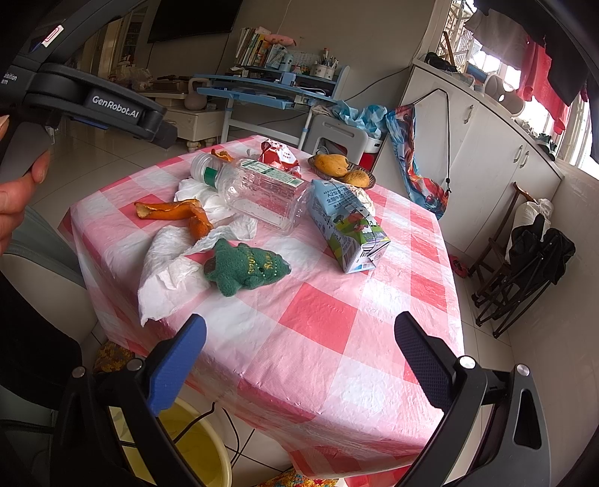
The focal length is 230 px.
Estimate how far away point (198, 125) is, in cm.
127.1
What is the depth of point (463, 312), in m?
0.916
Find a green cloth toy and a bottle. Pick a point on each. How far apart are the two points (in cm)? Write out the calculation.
Green cloth toy: pixel (244, 266), depth ≈ 17.2 cm
Bottle: pixel (267, 193), depth ≈ 24.3 cm
Gap across the image ≈ 7.4 cm
Depth gap = 24.3 − 17.2 = 7.1 cm
Total distance = √(gap across the image² + depth gap²) = √(7.4² + 7.1²) = 10.3 cm
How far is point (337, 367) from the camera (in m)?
0.153
